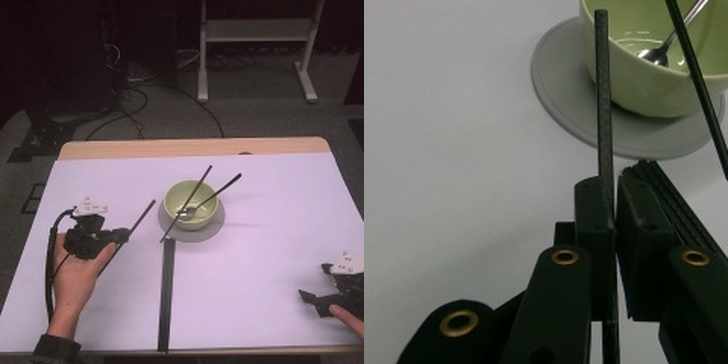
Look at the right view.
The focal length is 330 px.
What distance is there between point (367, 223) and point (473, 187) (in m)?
0.059

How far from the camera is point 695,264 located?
67 millimetres

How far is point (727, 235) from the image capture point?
0.659ft

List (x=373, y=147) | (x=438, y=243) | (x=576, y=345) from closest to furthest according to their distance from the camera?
1. (x=576, y=345)
2. (x=438, y=243)
3. (x=373, y=147)

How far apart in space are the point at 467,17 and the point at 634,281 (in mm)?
276

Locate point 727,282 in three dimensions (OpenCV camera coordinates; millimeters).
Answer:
(35, 20, 61)

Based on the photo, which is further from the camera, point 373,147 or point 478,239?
point 373,147

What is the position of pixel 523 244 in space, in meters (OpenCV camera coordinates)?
(-0.012, 0.036, 0.189)

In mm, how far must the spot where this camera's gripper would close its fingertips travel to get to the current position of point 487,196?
106

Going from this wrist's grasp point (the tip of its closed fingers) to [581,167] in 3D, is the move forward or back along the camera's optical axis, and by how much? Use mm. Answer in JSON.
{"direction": "forward", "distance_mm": 105}

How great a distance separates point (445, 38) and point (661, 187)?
20.2 cm

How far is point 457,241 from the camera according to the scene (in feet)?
0.614

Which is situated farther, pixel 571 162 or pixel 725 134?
pixel 725 134

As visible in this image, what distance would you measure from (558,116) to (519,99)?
0.033 meters

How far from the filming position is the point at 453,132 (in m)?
0.223

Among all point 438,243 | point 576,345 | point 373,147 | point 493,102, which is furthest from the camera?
point 493,102

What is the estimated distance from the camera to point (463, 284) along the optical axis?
0.579ft

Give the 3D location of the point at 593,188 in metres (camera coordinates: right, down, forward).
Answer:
(0.014, 0.002, 0.097)

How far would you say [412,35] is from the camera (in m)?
0.267

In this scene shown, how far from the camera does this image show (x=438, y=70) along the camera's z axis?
250 mm

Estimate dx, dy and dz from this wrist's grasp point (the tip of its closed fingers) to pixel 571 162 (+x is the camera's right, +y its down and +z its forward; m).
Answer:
(-0.005, -0.020, 0.106)

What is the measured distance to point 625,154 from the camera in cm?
22.1

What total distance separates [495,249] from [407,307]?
5.0 cm

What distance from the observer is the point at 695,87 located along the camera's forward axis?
0.166 metres

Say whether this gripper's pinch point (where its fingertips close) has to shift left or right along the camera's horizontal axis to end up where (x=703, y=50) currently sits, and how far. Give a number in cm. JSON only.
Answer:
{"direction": "right", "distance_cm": 10.1}

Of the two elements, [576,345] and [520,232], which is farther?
[520,232]

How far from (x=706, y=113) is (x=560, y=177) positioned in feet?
0.311
